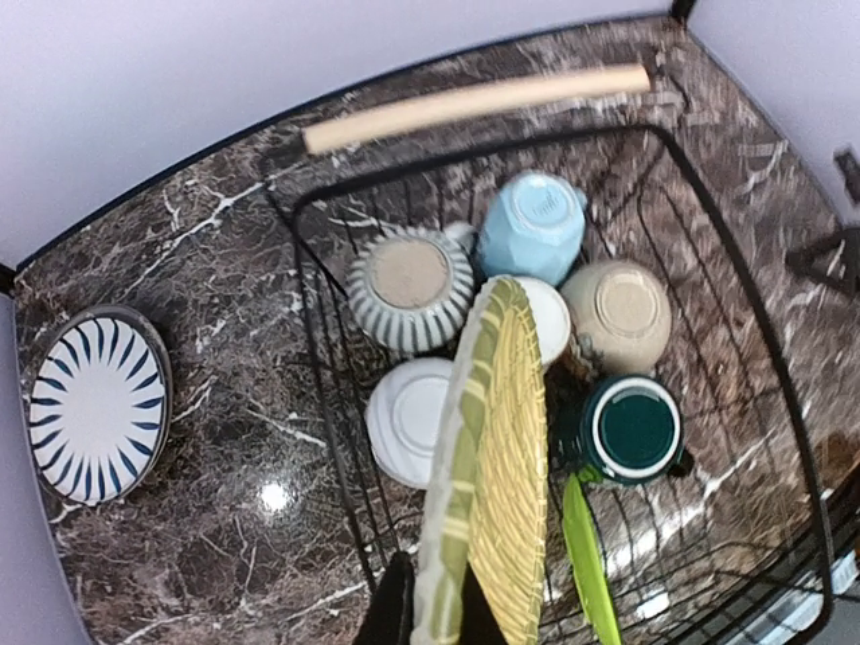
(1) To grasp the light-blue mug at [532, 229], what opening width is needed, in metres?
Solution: 0.071 m
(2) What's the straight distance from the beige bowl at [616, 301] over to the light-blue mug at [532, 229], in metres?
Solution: 0.097 m
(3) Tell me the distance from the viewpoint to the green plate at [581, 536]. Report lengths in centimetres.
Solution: 28.0 cm
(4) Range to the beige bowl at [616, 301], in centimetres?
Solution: 34.3 cm
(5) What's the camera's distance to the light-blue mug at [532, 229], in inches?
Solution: 12.2 in
